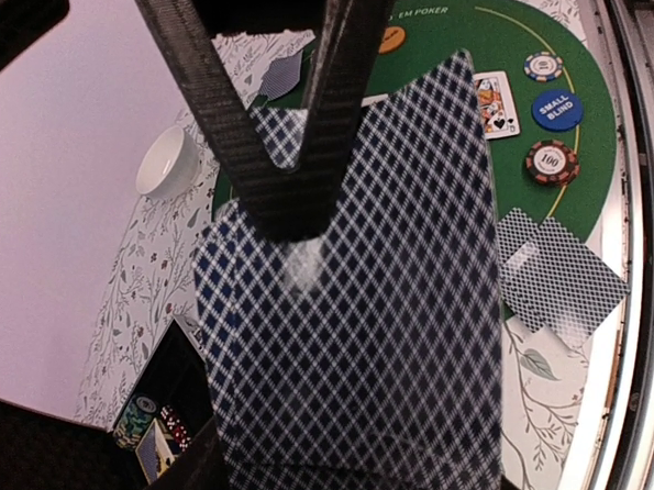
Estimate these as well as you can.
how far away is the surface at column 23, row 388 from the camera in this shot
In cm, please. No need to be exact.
47 cm.
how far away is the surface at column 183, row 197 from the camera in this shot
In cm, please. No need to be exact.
55 cm.
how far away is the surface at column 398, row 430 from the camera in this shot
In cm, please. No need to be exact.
6 cm.
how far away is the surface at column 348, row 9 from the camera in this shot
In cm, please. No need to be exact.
7 cm.
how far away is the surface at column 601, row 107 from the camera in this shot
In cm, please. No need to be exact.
25 cm.
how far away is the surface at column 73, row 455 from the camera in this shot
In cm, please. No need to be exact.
32 cm.
